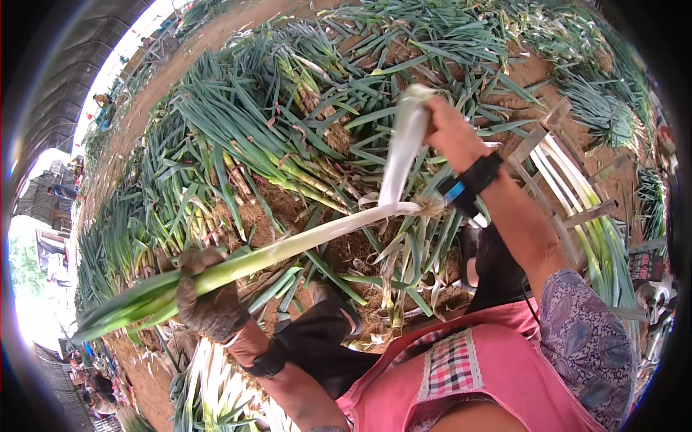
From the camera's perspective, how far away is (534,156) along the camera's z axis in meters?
0.465

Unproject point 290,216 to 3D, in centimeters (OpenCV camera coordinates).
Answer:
(-22.1, -3.2, 82.3)

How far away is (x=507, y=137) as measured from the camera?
685 mm

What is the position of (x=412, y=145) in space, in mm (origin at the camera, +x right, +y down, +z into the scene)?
(96, -120, 308)

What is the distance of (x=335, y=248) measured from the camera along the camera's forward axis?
74.8cm

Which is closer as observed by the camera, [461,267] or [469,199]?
[469,199]

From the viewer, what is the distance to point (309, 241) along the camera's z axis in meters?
0.286

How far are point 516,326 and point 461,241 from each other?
1.397ft

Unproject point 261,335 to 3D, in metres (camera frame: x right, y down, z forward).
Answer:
(-0.117, 0.150, 0.257)

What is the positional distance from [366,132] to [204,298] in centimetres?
80.2

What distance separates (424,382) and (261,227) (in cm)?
80.0

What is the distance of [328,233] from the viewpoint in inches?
11.96

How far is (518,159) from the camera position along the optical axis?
49.6 centimetres

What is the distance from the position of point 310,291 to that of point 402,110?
0.619 metres

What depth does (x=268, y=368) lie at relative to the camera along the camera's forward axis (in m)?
0.235

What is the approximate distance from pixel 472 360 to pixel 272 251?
0.270m

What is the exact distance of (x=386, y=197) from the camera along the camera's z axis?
343mm

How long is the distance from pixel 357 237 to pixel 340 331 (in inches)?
12.65

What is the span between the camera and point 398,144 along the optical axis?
0.323 metres
